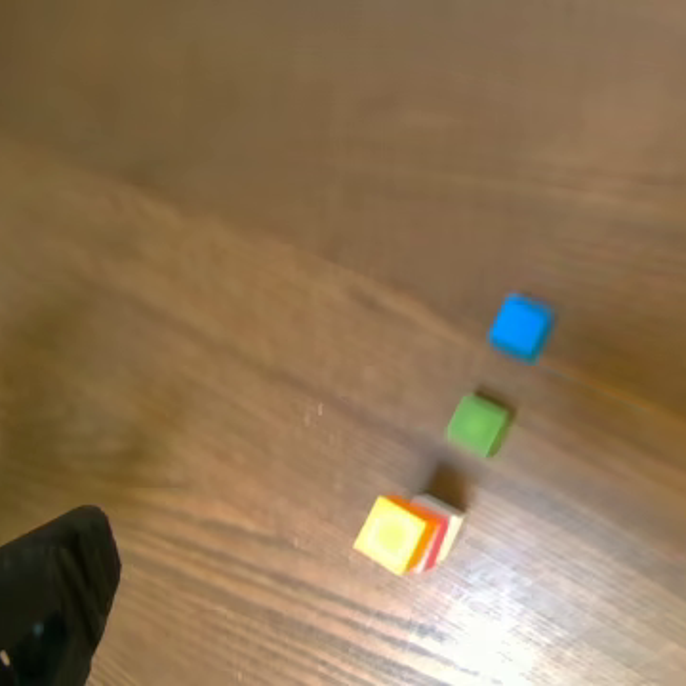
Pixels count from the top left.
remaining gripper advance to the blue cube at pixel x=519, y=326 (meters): 0.25
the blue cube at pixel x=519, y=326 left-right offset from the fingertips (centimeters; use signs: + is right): 6
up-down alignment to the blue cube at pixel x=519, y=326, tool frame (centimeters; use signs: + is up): -8
